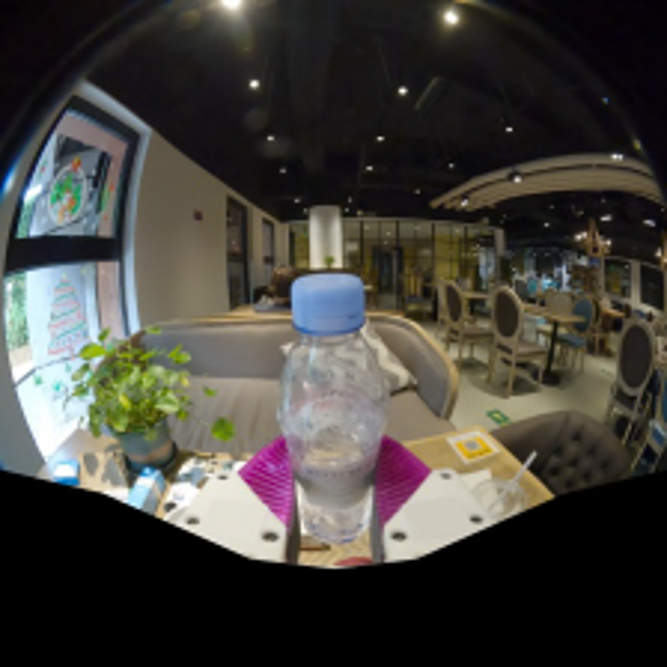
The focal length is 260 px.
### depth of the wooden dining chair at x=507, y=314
It's 1.952m away.

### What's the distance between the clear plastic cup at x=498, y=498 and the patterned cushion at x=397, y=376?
Around 0.950m, point to point.

